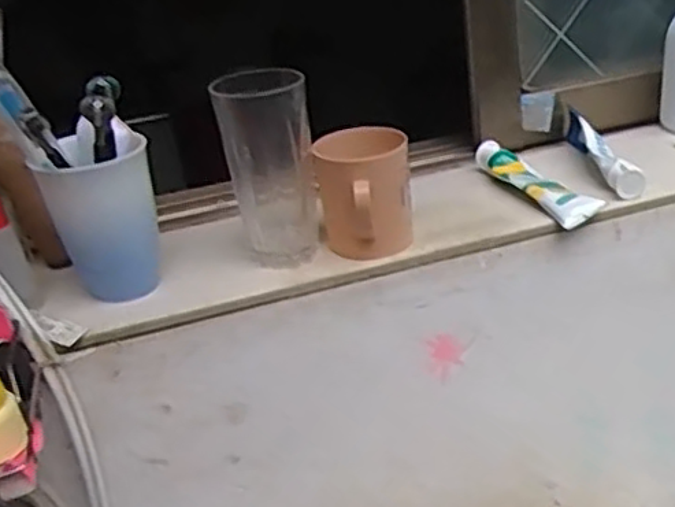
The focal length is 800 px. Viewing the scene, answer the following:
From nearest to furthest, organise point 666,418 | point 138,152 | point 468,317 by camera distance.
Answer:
point 138,152 → point 468,317 → point 666,418

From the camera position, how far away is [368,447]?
745 millimetres

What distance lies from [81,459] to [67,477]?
2.3 centimetres

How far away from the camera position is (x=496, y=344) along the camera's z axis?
747 mm

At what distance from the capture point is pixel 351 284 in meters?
0.685

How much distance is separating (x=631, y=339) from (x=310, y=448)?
346 millimetres

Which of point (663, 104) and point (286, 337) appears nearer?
point (286, 337)

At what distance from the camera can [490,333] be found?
742 millimetres

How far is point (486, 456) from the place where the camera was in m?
0.791

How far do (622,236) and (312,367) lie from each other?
0.321m

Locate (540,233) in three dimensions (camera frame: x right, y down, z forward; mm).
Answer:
(187, -18, 725)

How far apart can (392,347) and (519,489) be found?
0.786ft

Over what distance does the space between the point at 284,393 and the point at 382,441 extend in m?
0.112

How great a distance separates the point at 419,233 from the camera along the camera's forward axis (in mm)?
731

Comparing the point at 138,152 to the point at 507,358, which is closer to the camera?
the point at 138,152

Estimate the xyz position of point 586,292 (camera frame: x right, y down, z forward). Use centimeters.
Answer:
(24.3, 3.8, 76.2)

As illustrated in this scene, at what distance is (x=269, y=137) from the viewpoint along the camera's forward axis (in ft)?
2.239

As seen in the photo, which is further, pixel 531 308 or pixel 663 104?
pixel 663 104

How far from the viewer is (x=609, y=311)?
2.551 ft

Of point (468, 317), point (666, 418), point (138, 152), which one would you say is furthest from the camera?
point (666, 418)

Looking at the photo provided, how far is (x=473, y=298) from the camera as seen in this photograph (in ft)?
2.361

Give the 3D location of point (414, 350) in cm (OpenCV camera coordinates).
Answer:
(7.0, 8.8, 72.3)

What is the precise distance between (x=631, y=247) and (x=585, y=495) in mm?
290
